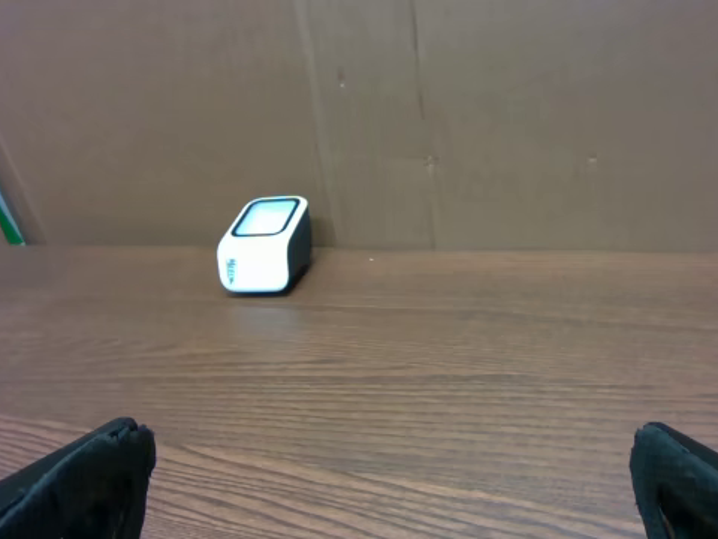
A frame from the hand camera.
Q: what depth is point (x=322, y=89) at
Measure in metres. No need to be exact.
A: 0.62 m
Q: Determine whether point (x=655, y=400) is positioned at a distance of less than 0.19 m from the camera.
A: nope
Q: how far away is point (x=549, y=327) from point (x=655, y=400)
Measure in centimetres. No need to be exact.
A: 12 cm
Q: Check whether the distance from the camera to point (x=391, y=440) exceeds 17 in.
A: nope
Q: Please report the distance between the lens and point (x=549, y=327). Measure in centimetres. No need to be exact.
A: 44 cm
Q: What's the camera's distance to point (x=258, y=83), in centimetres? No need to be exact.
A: 65 cm
